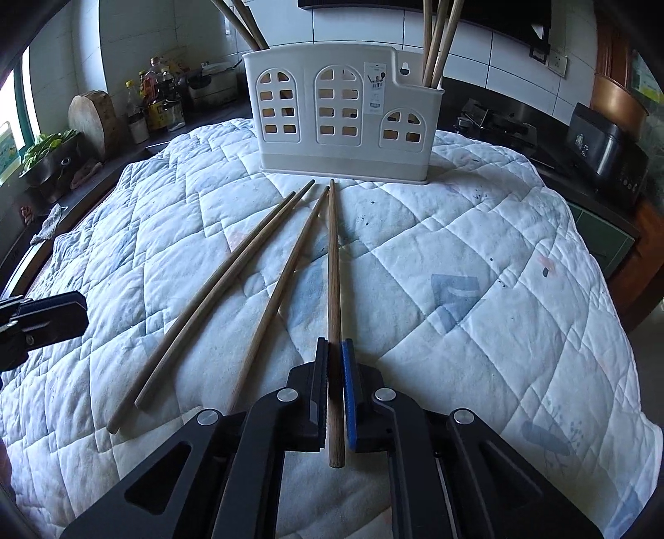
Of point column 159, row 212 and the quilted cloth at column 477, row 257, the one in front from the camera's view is the quilted cloth at column 477, row 257.
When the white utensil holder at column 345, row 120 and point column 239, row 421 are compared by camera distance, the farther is the white utensil holder at column 345, row 120.
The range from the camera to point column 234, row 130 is 40.2 centimeters.
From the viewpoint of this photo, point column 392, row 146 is 22.0 centimeters away.
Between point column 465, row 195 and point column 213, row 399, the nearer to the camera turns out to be point column 213, row 399.
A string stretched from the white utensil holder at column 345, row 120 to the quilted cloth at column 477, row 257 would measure 17.0 centimeters.
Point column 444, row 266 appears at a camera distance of 17.2 centimeters.
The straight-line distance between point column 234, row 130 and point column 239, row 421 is 49.6 centimeters.
